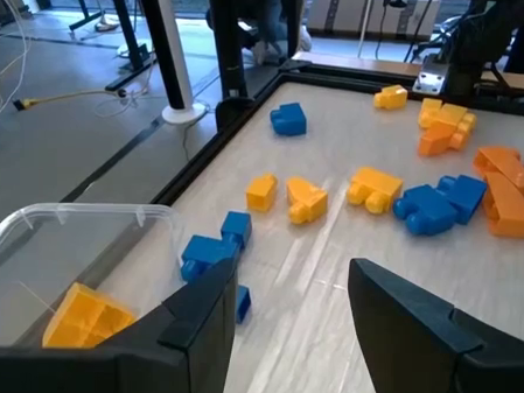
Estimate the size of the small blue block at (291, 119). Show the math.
True size ≈ 6.1 cm
Opposite edges: (271, 119), (305, 119)
Size in pixels = 305 − 271 = 34 px
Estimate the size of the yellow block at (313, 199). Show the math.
True size ≈ 5.2 cm
Opposite edges: (290, 201), (327, 198)
Size in pixels = √((327 − 290)² + (201 − 198)²) = 37 px
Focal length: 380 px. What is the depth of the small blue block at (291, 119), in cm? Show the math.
Depth = focal length × true size / size in pixels = 380 × 6.1 / 34 = 68.2 cm
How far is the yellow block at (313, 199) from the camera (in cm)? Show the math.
Depth = focal length × true size / size in pixels = 380 × 5.2 / 37 = 53.4 cm
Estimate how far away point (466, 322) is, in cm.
6.8
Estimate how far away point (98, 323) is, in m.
0.381
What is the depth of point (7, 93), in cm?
305.3
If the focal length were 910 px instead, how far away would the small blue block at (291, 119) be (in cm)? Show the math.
Depth = focal length × true size / size in pixels = 910 × 6.1 / 34 = 163.3 cm
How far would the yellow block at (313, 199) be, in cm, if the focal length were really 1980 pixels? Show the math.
Depth = focal length × true size / size in pixels = 1980 × 5.2 / 37 = 278.3 cm
